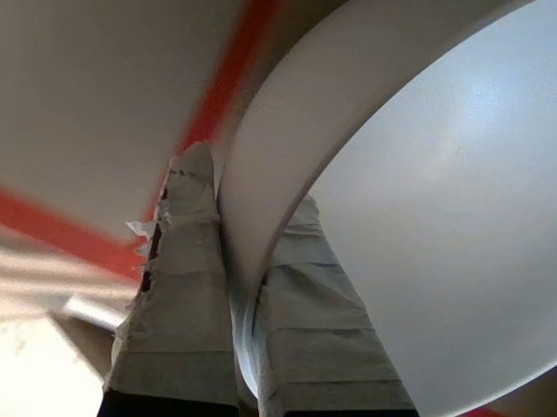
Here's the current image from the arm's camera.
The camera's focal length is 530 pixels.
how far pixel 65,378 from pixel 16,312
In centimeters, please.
11.5 cm or so.
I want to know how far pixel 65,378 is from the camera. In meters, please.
It's about 0.646 m away.
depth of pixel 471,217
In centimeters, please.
That's 24.1 cm.
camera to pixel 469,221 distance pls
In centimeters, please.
24.1 cm or so.
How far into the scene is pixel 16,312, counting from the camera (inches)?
Depth: 23.3 in.
